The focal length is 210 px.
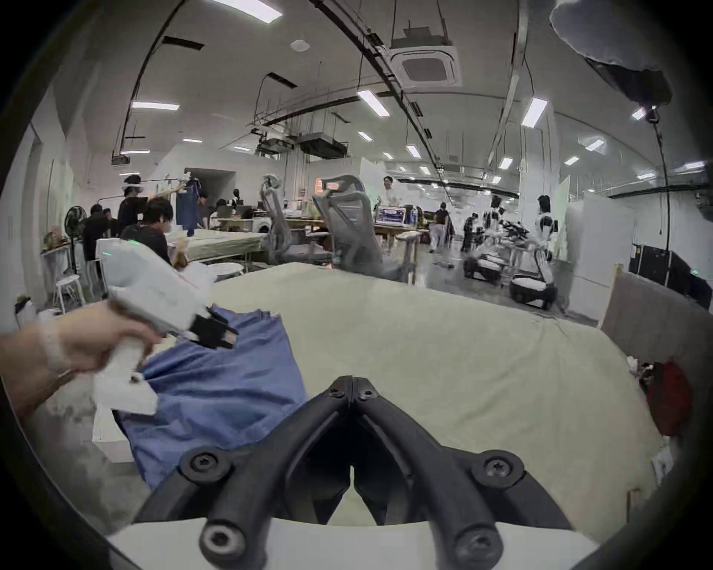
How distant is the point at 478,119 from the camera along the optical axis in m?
4.576

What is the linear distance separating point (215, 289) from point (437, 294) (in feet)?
3.414

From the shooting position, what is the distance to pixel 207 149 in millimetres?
4602

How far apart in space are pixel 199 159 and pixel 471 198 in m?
9.055

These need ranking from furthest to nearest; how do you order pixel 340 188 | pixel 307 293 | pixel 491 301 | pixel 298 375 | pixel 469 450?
1. pixel 491 301
2. pixel 340 188
3. pixel 307 293
4. pixel 298 375
5. pixel 469 450

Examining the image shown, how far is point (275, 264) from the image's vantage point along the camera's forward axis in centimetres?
187.8

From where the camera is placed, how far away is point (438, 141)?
20.376ft

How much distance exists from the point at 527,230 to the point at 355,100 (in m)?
4.380

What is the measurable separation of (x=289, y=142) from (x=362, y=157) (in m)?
2.698

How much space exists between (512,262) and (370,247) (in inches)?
130.95

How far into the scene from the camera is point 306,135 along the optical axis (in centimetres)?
559.6

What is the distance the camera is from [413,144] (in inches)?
245.70

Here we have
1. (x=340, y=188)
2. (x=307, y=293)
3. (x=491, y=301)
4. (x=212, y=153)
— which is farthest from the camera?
(x=212, y=153)

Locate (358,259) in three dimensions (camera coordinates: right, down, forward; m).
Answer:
(0.010, -0.161, 1.330)

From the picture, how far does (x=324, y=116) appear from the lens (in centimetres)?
591.3

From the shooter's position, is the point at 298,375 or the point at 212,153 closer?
the point at 298,375

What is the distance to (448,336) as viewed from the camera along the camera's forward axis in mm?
607

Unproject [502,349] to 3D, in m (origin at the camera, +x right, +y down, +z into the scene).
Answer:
(0.453, 0.197, 0.534)

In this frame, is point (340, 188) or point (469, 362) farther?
point (340, 188)

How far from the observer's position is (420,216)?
2.035 m

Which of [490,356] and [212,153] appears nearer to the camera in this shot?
[490,356]

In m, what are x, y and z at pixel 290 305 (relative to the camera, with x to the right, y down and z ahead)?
(-0.237, 0.073, 0.735)

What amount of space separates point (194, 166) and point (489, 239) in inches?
308.19
